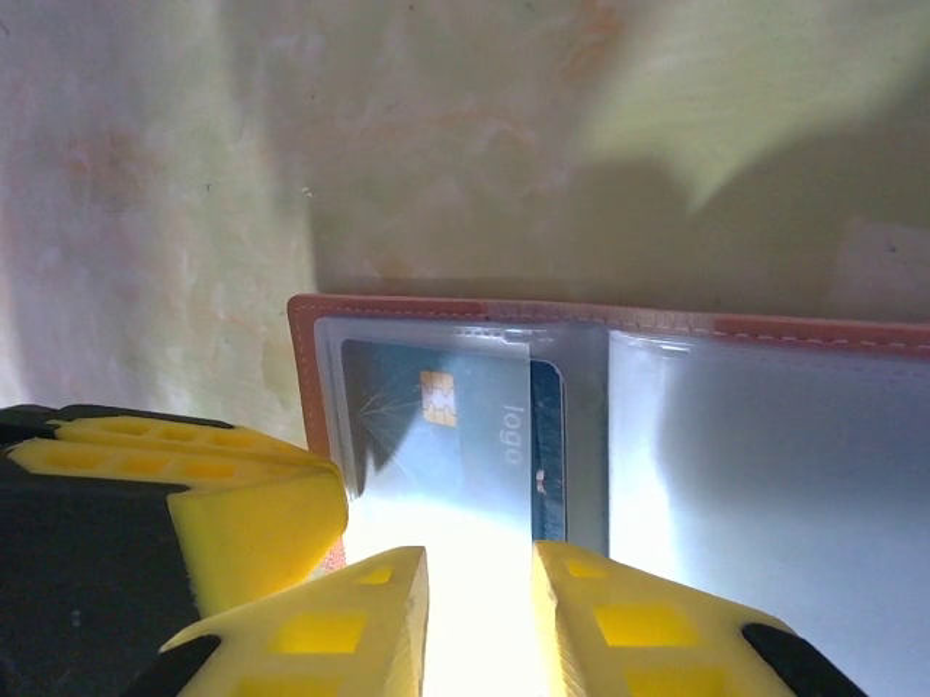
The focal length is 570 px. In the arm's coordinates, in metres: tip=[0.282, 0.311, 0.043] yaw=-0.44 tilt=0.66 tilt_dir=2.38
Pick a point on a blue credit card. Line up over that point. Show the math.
Blue credit card: pixel (451, 421)
Going straight down, the gripper lands at: (557, 504)
Gap right in the image ≈ -0.025 m
Gap up in the image ≈ 0.014 m
Image right, in the arm's axes = (cos(yaw), sin(yaw)) = (cos(-0.44), sin(-0.44)) = (0.905, -0.426)
Image up, in the arm's axes = (-sin(yaw), cos(yaw)) = (0.426, 0.905)
Move = gap right × image right + gap up × image up = -0.025 × (0.905, -0.426) + 0.014 × (0.426, 0.905) = (-0.017, 0.023) m
Goal = tip + move = (0.282, 0.311) + (-0.017, 0.023) = (0.265, 0.334) m
Length of the move = √((-0.017)² + 0.023²) = 0.029 m
Lined up before the move (within 0.02 m)? 0.029 ≥ 0.02, so no
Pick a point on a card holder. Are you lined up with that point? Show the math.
Card holder: pixel (609, 325)
Going straight down, the gripper lands at: (557, 504)
Gap right in the image ≈ 0.009 m
Gap up in the image ≈ 0.037 m
Image right, in the arm's axes = (cos(yaw), sin(yaw)) = (cos(-0.44), sin(-0.44)) = (0.905, -0.426)
Image up, in the arm's axes = (-sin(yaw), cos(yaw)) = (0.426, 0.905)
Move = gap right × image right + gap up × image up = 0.009 × (0.905, -0.426) + 0.037 × (0.426, 0.905) = (0.024, 0.030) m
Goal = tip + move = (0.282, 0.311) + (0.024, 0.030) = (0.306, 0.341) m
Length of the move = √(0.024² + 0.030²) = 0.038 m
Lined up (within 0.02 m)? 0.038 ≥ 0.02, so no
